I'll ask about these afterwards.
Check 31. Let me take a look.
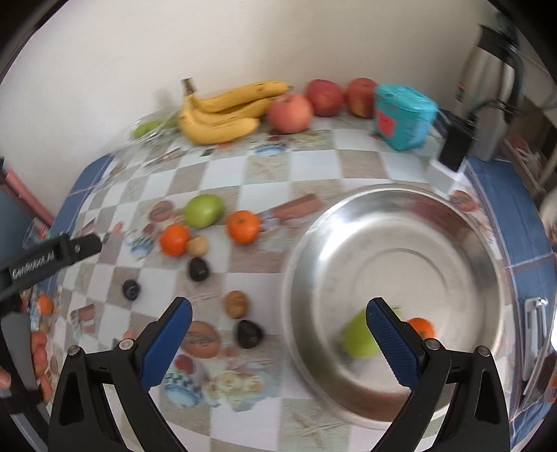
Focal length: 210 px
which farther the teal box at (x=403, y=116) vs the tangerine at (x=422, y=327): the teal box
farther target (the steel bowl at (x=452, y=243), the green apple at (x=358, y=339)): the steel bowl
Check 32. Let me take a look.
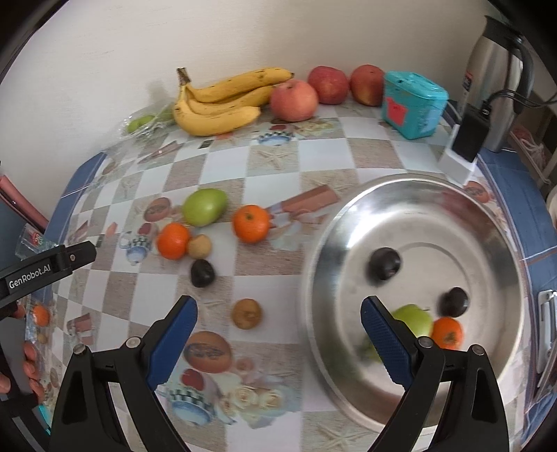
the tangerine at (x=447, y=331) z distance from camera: 11.1 cm
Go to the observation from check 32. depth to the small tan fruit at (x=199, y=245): 20.0 cm
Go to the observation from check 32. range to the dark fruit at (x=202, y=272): 18.5 cm
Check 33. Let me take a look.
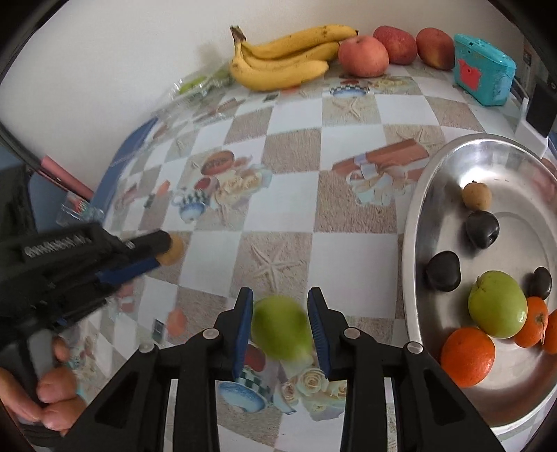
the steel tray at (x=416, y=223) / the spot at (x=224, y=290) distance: 15.8 cm
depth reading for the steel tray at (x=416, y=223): 10.8 cm
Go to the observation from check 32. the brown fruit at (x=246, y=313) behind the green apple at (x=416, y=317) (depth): 3.9 cm
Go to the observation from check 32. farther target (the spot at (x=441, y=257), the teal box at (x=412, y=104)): the teal box at (x=412, y=104)
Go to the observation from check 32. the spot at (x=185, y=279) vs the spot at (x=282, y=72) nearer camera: the spot at (x=185, y=279)
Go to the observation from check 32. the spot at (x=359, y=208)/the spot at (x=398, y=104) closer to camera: the spot at (x=359, y=208)
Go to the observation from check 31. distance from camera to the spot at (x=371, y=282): 19.1 cm
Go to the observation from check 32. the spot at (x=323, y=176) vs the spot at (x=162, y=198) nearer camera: the spot at (x=323, y=176)
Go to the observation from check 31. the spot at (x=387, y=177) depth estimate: 24.8 cm
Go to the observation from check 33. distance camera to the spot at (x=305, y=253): 16.5 cm
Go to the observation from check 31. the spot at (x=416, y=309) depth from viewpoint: 16.8 cm
